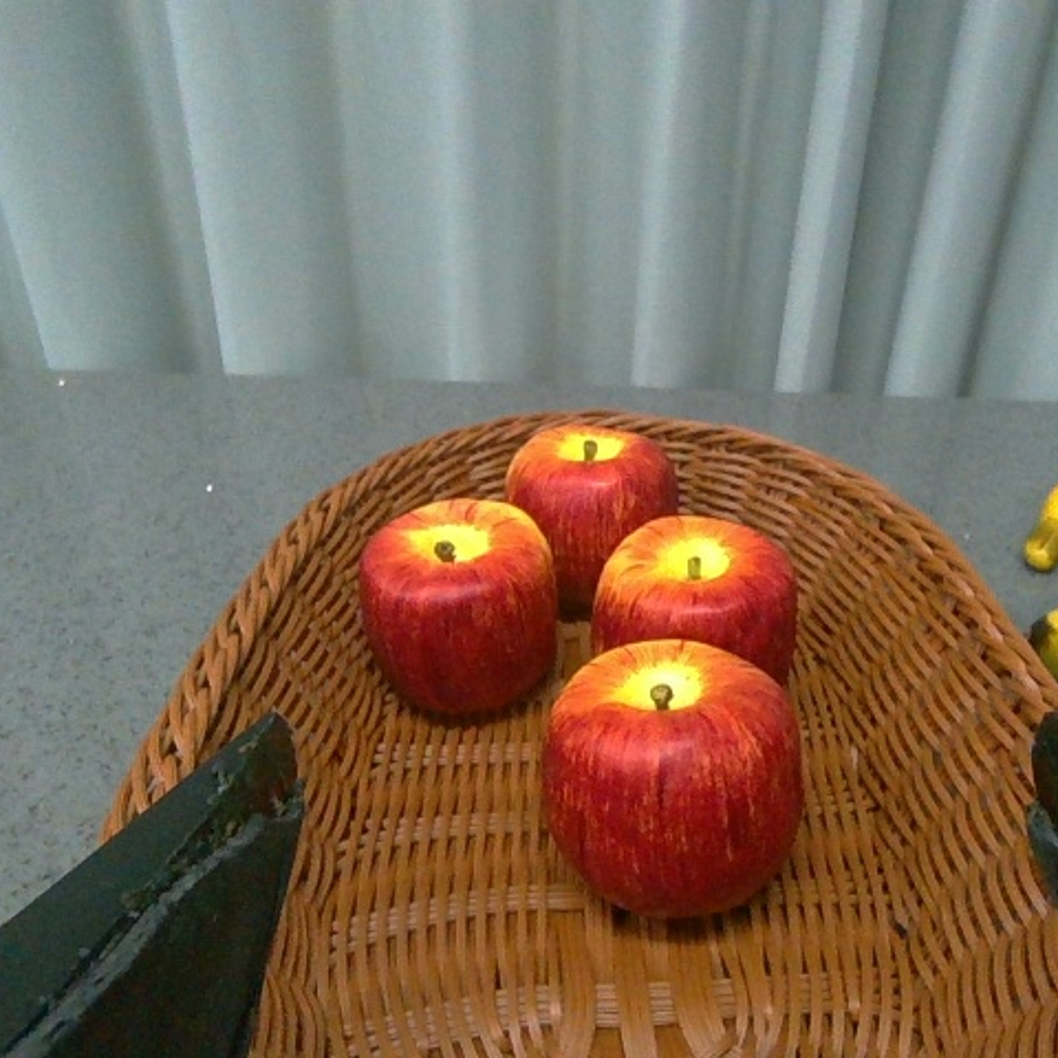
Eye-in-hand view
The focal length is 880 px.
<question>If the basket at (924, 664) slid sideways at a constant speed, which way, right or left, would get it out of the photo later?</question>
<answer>left</answer>
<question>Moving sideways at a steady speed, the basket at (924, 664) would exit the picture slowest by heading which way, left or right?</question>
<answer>left</answer>
